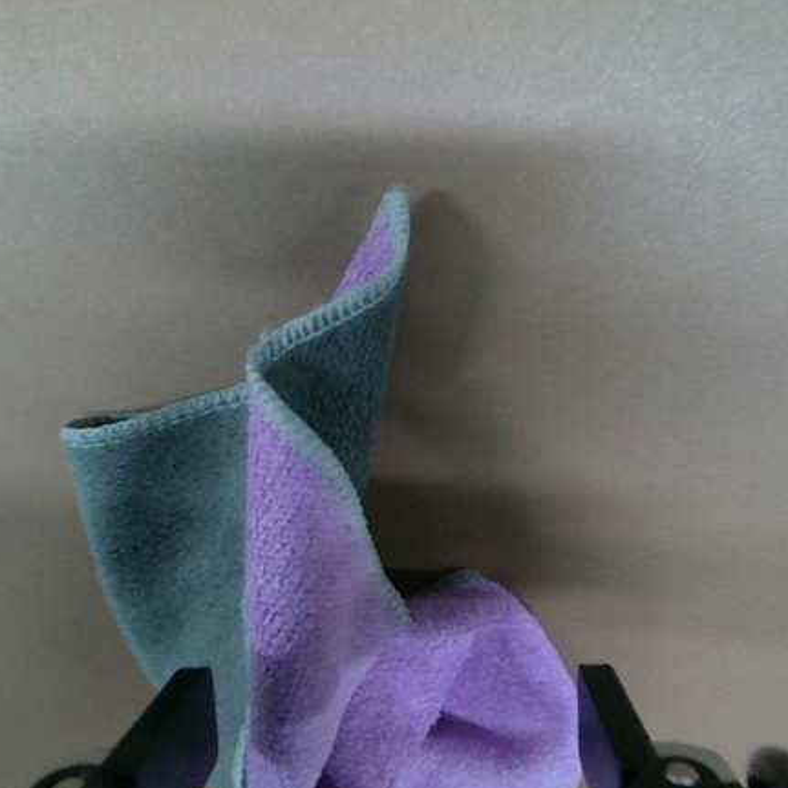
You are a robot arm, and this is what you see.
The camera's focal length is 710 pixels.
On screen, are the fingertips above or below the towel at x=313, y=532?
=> below
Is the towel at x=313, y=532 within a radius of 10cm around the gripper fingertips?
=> yes
